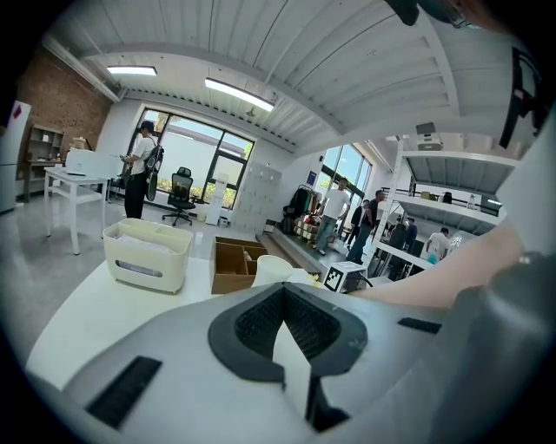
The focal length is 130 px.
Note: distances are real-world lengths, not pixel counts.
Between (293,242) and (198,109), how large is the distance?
413.8 cm

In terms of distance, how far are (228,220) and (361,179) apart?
5.798 metres

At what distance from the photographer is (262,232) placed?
3654mm

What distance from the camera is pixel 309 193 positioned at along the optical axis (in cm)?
383.6

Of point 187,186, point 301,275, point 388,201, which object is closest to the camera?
point 301,275

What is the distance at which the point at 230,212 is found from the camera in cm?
347.8

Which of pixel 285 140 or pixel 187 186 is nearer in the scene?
pixel 187 186

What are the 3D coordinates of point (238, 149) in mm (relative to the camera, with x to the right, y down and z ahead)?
(-1208, -2034, 3434)

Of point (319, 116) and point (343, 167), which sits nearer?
point (319, 116)

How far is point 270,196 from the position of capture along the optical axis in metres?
3.433

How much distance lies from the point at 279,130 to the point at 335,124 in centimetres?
168.3

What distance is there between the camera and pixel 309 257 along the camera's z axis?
236.5 centimetres

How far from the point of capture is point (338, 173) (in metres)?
4.814

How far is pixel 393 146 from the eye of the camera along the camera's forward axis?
3.934 meters

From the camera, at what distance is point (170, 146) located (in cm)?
267.1

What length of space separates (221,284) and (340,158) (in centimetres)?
574.6

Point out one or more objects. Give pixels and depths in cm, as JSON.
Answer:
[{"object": "vase", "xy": [270, 269], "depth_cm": 19.2}]

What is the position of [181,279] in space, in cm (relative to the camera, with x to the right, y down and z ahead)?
(-24.2, 14.8, 25.9)
